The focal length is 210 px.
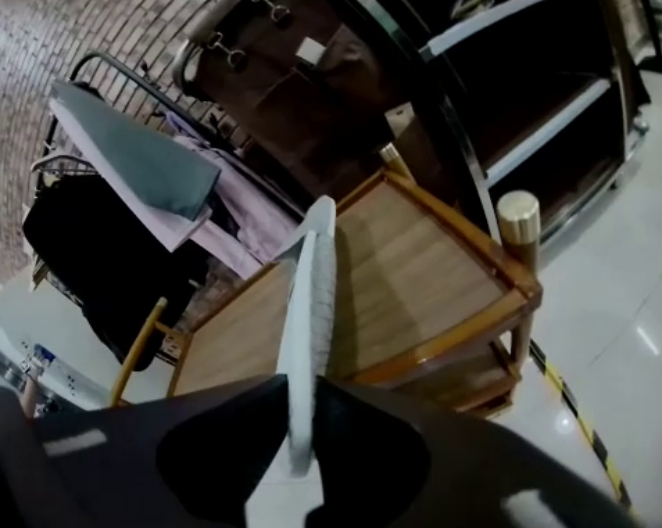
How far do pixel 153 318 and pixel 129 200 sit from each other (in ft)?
1.029

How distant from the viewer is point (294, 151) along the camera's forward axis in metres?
0.368

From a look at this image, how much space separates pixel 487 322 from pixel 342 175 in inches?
14.00

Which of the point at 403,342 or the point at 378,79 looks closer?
the point at 403,342

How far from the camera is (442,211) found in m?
0.187

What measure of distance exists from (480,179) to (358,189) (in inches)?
11.96

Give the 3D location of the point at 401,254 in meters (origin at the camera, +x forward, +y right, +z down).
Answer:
(0.209, 0.071, -0.010)

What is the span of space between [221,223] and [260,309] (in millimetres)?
308

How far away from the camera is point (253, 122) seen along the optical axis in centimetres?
33.4

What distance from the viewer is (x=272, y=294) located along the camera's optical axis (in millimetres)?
344

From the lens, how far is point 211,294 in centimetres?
96.5

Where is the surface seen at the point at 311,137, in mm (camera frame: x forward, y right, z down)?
(341, -30, -225)

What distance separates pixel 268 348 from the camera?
0.262 metres

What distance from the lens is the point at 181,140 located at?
1.178 feet

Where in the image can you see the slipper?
(311, 304)

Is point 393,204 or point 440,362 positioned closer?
point 440,362

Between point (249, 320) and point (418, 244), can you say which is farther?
point (249, 320)

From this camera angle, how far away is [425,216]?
21.6 cm
